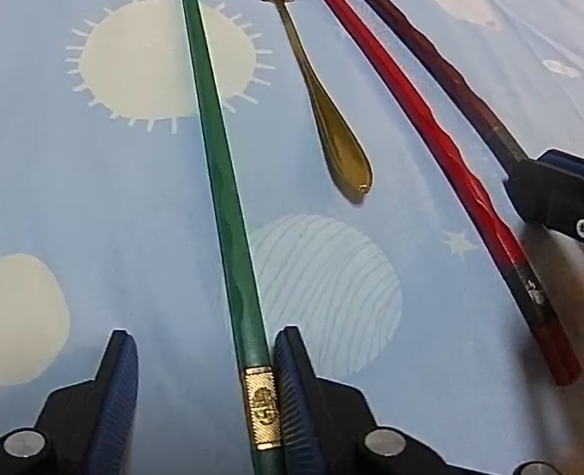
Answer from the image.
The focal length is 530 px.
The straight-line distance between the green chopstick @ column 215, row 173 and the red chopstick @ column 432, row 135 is 7 cm.
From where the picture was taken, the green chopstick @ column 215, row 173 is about 15 cm away.
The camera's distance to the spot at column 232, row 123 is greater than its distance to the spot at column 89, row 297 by 3 cm.
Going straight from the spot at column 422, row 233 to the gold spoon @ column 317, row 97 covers 6 cm.
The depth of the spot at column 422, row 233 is 15 cm.
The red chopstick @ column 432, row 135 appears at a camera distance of 17 cm.
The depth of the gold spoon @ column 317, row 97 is 17 cm.
